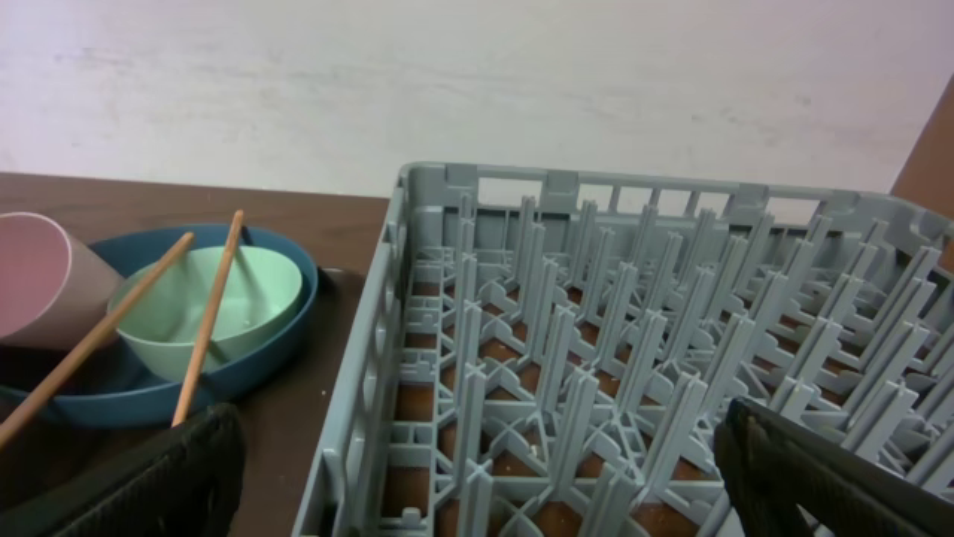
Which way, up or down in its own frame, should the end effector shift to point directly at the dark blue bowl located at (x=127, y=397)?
down
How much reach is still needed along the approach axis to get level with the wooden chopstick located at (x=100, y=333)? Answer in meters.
0.159 meters
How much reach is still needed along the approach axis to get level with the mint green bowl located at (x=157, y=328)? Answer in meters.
0.217 meters
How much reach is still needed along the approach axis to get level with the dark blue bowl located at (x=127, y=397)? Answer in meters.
0.126 meters
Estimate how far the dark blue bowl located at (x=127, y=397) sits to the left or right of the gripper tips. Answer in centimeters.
18.1 centimeters to the left
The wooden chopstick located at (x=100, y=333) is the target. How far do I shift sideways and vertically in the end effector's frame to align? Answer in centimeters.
21.3 centimeters to the left, 7.7 centimeters down
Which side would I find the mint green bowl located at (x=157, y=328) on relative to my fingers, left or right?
left
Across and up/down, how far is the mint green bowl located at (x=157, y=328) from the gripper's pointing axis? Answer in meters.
0.224 meters to the left, 0.110 meters down
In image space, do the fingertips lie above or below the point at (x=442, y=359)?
below
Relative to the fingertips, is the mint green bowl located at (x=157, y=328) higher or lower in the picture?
higher
